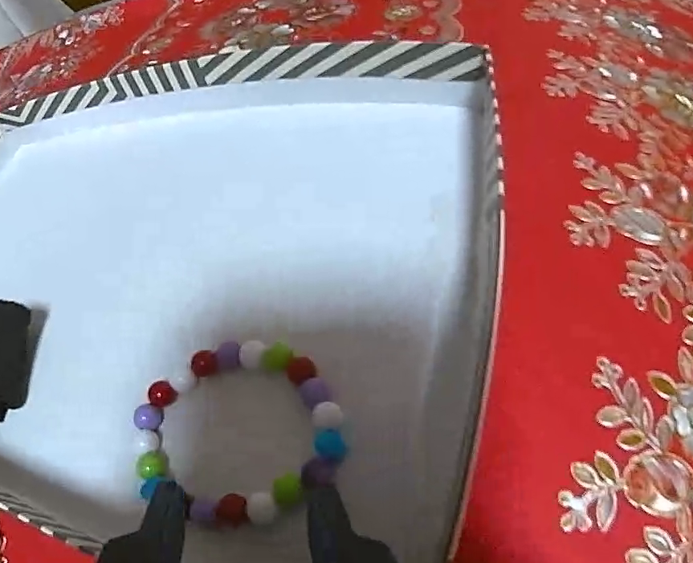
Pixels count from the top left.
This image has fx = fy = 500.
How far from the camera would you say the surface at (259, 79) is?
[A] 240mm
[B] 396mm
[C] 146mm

A

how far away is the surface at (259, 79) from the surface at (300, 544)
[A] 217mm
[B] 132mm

A

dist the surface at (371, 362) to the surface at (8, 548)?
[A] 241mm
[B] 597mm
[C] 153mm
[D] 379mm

C

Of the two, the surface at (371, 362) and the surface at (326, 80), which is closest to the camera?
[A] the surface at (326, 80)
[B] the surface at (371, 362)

B

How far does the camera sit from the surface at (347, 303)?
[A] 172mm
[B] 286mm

A

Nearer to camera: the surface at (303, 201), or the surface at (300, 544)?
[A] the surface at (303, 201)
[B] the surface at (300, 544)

B

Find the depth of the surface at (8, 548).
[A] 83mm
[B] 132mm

B

